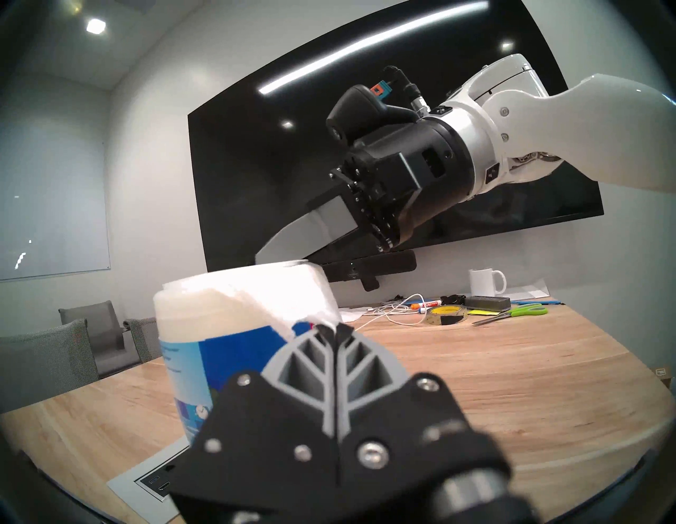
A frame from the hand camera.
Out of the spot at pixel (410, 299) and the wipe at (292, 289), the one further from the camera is the spot at pixel (410, 299).
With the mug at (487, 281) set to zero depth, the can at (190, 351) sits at -676 mm.
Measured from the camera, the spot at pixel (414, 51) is 812 mm away.
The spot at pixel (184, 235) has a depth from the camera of 1528 mm.
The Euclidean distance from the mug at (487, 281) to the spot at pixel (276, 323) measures 848 mm.
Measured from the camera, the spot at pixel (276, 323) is 131 mm away.
